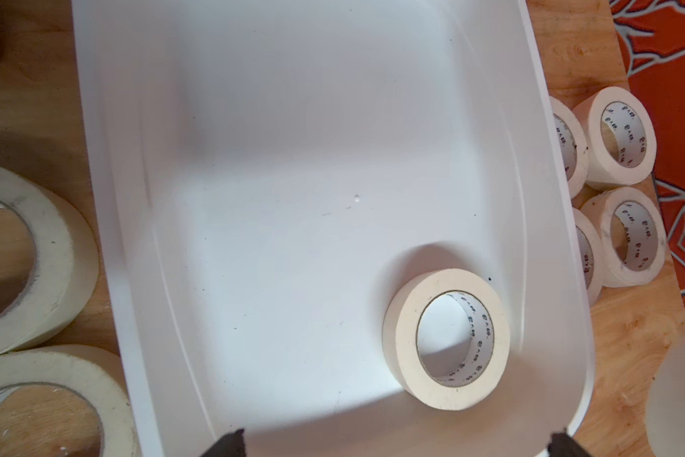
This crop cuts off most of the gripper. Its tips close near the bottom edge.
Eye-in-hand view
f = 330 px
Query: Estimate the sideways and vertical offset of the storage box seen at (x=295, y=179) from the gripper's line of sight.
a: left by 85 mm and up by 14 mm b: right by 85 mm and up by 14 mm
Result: a
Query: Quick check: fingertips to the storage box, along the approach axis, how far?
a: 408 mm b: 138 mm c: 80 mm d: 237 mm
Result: d
